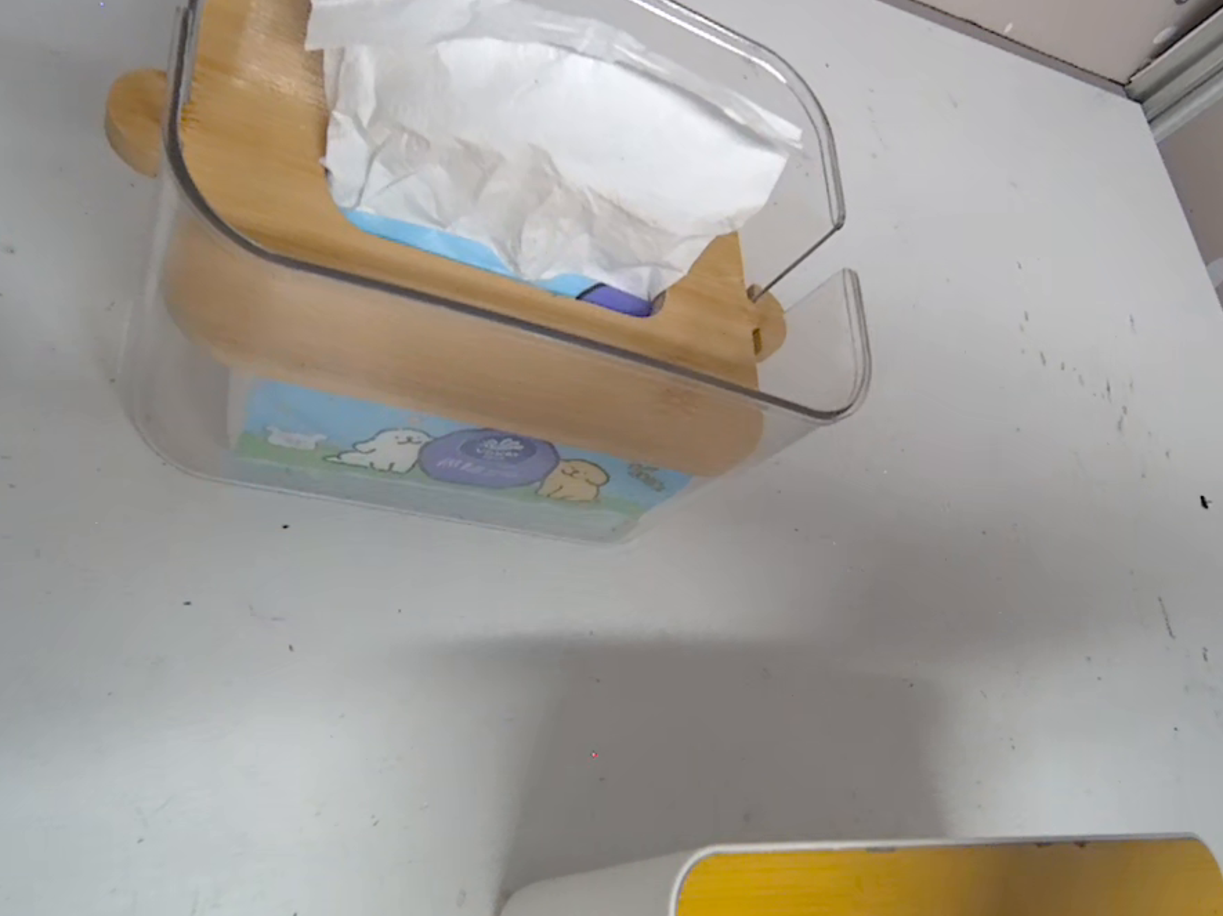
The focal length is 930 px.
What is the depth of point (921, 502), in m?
0.428
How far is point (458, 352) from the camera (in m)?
0.213
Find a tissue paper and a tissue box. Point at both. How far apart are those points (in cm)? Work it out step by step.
Tissue paper: at (531, 149), depth ≈ 23.0 cm
Tissue box: at (347, 368), depth ≈ 21.7 cm
Gap across the image ≈ 6.7 cm
Depth gap = 23.0 - 21.7 = 1.3 cm
Distance = √(gap across the image² + depth gap²) = √(6.7² + 1.3²) = 6.8 cm
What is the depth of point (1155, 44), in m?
0.747
